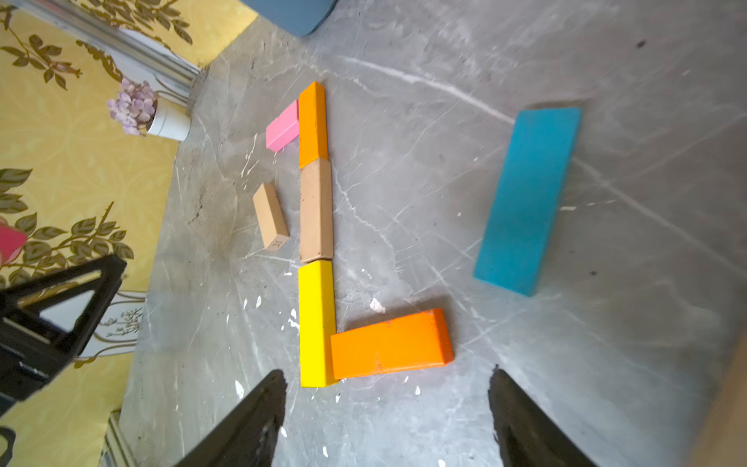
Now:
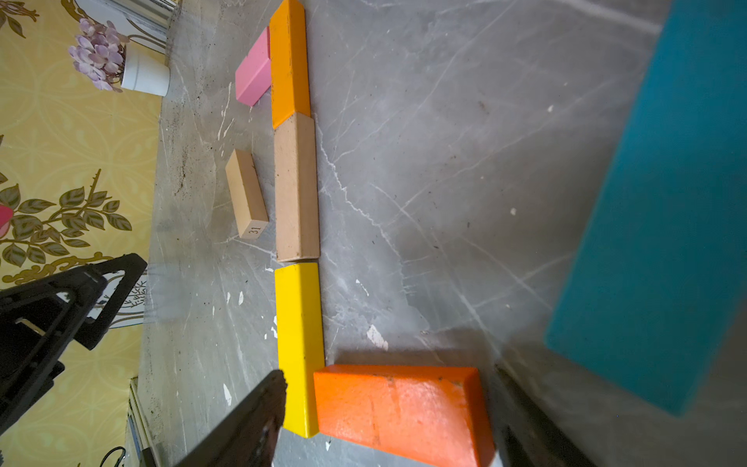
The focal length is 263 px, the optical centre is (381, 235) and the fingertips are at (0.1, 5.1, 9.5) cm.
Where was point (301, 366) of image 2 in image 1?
[321, 333]
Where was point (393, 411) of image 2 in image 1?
[390, 343]
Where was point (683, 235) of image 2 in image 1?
[526, 215]
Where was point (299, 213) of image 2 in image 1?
[321, 225]
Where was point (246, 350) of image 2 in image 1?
[261, 344]
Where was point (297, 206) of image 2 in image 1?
[318, 221]
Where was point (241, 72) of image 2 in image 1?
[271, 128]
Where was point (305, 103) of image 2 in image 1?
[324, 151]
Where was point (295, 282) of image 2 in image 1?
[316, 273]
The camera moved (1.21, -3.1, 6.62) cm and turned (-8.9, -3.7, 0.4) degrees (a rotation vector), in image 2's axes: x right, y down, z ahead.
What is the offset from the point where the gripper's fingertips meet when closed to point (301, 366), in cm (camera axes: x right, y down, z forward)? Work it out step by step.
In image 1: (321, 333)
Lens distortion: small
Corrected for the turn = (321, 333) rotated by (8.9, 3.7, -0.4) degrees = (341, 288)
Disparity in y = 288 - 366 = -78 px
Pixels from centre = 288 - 235 = 53 px
Depth = (focal length * move down - pixels from centre * move ahead) / disparity = (263 * (-3.1) - 53 * 6.62) / (-78) = (-815.3 - 350.86) / (-78) = -1166.16 / (-78) = 15.0 cm
Right of the camera ≈ -4.6 cm
Down from the camera ≈ 7.0 cm
From the fingertips = (right, down, depth) - fingertips = (-4.6, 7.0, 15.0) - (0.1, 5.1, 9.5) = (-4.7, 1.9, 5.5) cm
If I closed now, would that point be between the fingertips? no
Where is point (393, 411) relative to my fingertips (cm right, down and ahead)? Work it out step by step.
In image 1: (390, 343)
Lens distortion: small
Corrected for the turn = (390, 343) rotated by (8.9, 3.7, -0.4) degrees = (407, 298)
Disparity in y = 298 - 411 = -113 px
Pixels from centre = 298 - 235 = 63 px
Depth = (focal length * move down - pixels from centre * move ahead) / disparity = (263 * (-3.1) - 63 * 6.62) / (-113) = (-815.3 - 417.06) / (-113) = -1232.36 / (-113) = 10.9 cm
Right of the camera ≈ 0.5 cm
Down from the camera ≈ 6.8 cm
From the fingertips = (right, down, depth) - fingertips = (0.5, 6.8, 10.9) - (0.1, 5.1, 9.5) = (0.4, 1.7, 1.4) cm
If I closed now, would that point be between the fingertips? no
